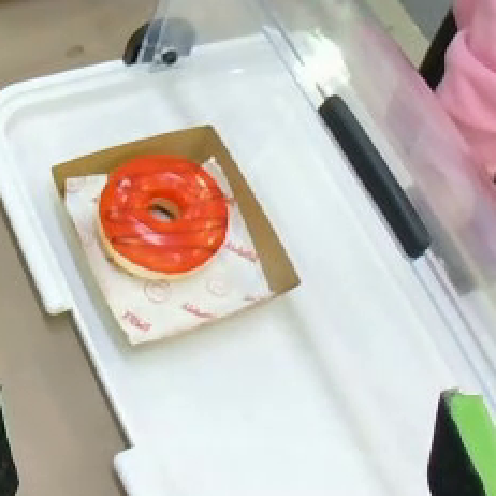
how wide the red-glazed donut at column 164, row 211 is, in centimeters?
9 centimeters
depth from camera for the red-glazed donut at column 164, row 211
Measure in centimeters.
53 centimeters
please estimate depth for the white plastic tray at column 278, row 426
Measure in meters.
0.49 meters
